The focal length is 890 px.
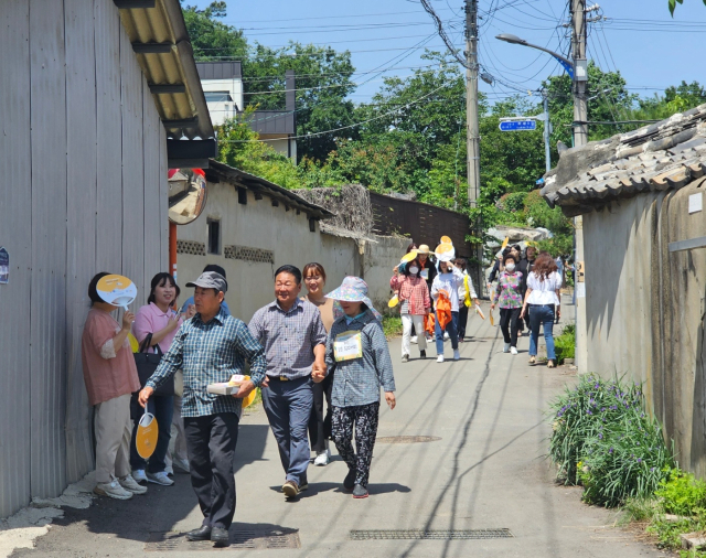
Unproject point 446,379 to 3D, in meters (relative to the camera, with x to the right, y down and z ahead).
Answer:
(1.44, 1.56, 13.68)

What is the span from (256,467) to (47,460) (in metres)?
2.50

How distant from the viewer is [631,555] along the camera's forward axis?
18.0 ft

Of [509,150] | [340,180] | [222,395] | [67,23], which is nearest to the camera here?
[222,395]

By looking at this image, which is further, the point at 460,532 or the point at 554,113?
the point at 554,113

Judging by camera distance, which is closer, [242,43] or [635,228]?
[635,228]

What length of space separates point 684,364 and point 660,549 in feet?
4.35

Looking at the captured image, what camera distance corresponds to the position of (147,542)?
5.94m

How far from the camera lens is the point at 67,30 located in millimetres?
7168

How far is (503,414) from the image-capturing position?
36.4ft

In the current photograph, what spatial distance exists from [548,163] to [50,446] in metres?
31.7

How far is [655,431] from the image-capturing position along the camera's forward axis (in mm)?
6684

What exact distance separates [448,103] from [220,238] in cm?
3445

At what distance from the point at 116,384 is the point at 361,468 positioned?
2.08 metres

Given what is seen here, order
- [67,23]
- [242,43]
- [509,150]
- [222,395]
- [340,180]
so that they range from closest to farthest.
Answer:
[222,395], [67,23], [340,180], [509,150], [242,43]

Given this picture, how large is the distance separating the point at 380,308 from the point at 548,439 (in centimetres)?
1567

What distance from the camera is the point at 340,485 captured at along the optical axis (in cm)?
773

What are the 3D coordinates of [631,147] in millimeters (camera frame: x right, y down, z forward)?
(2955, -1398, 9391)

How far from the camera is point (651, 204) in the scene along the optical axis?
7000mm

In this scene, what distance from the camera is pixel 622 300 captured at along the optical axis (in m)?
7.97

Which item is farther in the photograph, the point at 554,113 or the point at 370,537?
the point at 554,113

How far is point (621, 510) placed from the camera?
6.45 metres

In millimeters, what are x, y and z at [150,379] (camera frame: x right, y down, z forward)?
(-1400, 698, 6121)
